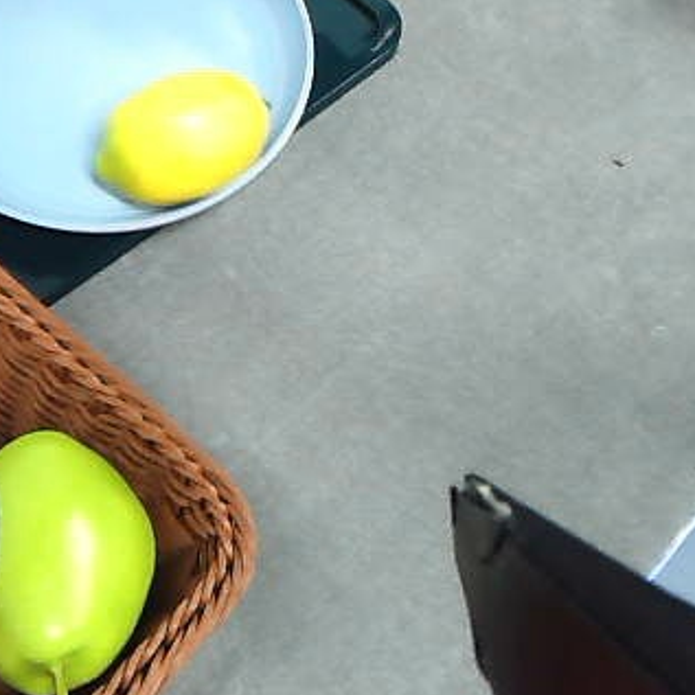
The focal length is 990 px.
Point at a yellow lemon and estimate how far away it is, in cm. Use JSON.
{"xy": [185, 137], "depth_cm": 42.7}
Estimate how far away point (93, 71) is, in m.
0.511
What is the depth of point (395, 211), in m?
0.480
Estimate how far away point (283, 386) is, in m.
0.434
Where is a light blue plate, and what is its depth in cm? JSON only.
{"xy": [40, 3], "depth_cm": 53.1}
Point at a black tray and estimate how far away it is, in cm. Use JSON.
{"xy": [356, 27], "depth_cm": 53.3}
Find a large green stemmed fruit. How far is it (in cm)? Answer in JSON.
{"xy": [62, 551], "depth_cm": 31.5}
